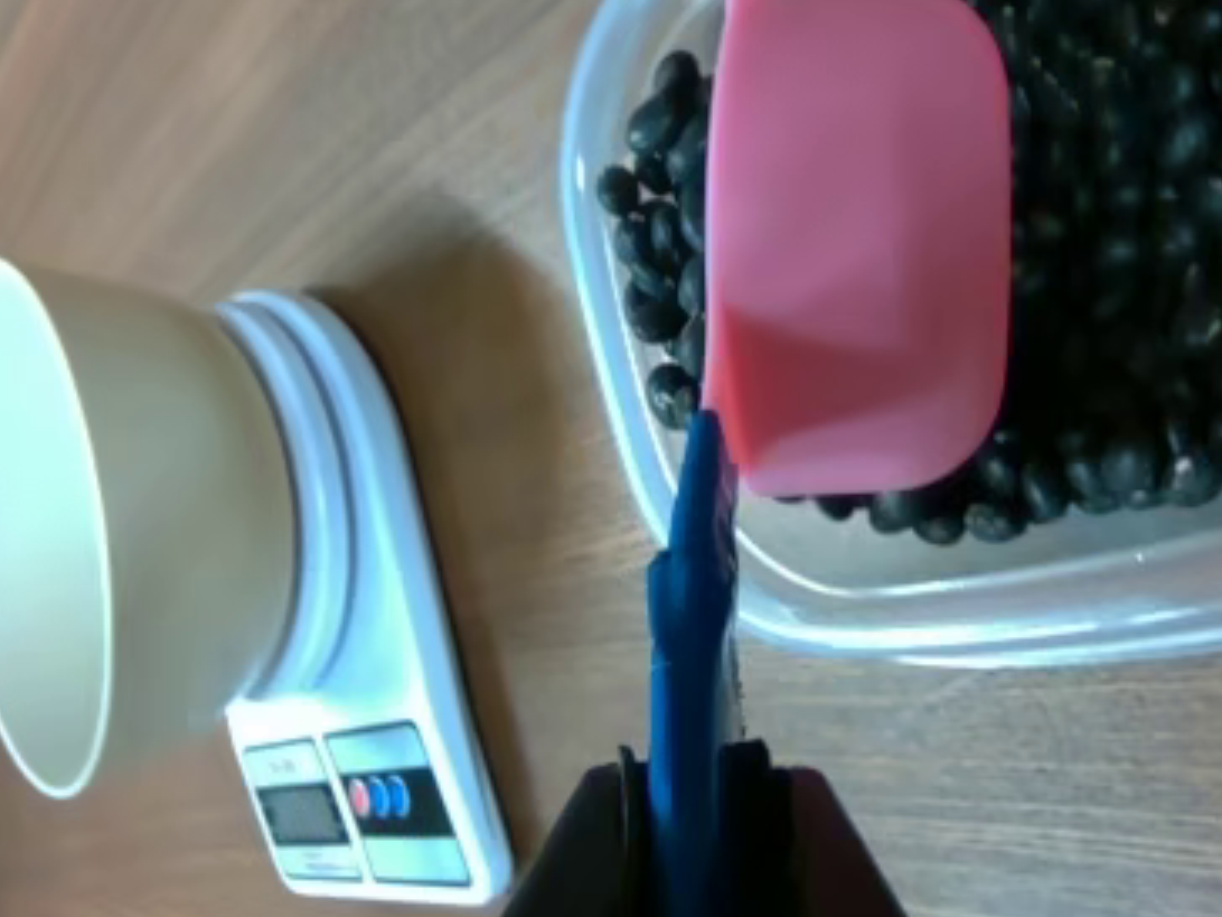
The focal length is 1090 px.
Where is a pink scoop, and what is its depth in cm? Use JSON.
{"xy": [851, 220], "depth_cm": 12.7}
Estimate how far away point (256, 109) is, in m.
0.413
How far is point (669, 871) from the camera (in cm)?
7.5
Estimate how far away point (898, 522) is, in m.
0.171
